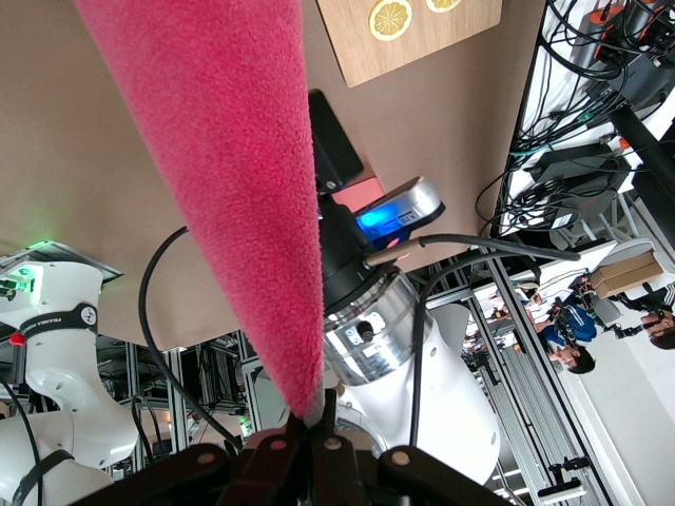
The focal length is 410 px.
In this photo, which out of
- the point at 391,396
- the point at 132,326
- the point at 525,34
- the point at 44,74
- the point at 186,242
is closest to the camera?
the point at 391,396

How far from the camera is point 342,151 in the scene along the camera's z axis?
280 mm

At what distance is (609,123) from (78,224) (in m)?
1.172

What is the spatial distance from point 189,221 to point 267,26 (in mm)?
68

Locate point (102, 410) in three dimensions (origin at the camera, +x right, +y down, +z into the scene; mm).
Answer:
(-494, 318, 840)

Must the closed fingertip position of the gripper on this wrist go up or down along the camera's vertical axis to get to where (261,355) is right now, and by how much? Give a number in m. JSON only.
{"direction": "up", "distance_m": 0.030}

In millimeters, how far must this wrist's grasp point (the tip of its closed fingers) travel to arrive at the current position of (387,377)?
148

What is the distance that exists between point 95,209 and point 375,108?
53.8 cm

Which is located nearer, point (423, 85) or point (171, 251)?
point (423, 85)

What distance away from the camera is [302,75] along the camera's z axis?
0.140 m

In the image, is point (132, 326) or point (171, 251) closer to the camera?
point (171, 251)

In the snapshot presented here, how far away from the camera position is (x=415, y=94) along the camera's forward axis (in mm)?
706

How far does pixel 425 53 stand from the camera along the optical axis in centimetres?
62.4

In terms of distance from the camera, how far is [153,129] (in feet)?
0.428

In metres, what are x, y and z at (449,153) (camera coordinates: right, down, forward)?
(0.239, -0.228, 0.894)

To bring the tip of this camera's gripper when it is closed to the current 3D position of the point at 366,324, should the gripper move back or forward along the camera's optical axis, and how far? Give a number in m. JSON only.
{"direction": "forward", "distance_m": 0.126}

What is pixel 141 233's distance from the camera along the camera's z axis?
844mm

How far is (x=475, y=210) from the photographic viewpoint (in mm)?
1191

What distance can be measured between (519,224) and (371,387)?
1187mm

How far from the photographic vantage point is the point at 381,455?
112 millimetres

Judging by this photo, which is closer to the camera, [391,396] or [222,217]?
[222,217]

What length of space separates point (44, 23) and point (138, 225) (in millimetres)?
419

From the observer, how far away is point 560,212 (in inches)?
51.08

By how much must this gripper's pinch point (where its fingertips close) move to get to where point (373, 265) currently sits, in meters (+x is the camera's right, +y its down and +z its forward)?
(0.034, -0.057, 0.133)

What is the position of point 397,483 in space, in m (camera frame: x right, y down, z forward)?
(0.014, 0.057, 0.103)

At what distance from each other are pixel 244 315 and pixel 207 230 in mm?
30

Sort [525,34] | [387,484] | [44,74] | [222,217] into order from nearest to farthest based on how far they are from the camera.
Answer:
[387,484]
[222,217]
[44,74]
[525,34]
